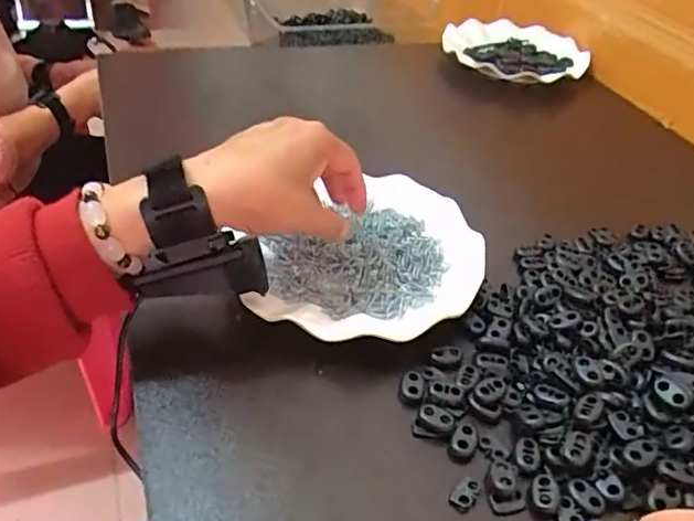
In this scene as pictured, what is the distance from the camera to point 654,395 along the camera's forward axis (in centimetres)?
35.1

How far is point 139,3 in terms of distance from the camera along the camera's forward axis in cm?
243.3

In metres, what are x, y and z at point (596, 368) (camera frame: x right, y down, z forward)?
(0.147, 0.063, 0.360)

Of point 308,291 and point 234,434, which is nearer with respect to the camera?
point 234,434

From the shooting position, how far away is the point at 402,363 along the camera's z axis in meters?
0.377

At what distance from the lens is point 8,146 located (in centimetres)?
80.2

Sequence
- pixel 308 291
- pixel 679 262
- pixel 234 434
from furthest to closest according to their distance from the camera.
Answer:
pixel 679 262
pixel 308 291
pixel 234 434

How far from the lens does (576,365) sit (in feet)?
1.197

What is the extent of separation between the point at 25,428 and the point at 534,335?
1133mm

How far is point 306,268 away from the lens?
430 mm

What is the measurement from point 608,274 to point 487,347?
0.129 metres

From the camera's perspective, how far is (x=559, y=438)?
0.335 meters

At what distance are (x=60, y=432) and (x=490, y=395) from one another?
1.076 metres

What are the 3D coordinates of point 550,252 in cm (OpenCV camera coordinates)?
(15.6, -0.6, 47.1)

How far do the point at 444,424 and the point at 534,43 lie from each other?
2.010 ft

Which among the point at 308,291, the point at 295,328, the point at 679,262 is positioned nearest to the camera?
the point at 295,328

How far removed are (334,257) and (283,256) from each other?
3.7 cm

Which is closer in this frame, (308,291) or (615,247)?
(308,291)

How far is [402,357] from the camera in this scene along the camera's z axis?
0.376 metres

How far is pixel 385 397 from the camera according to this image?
366 millimetres

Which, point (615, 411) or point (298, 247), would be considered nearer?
point (615, 411)

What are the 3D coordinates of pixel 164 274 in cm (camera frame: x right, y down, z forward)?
(-10.6, 0.8, 35.7)

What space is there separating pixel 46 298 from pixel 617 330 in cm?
33.5
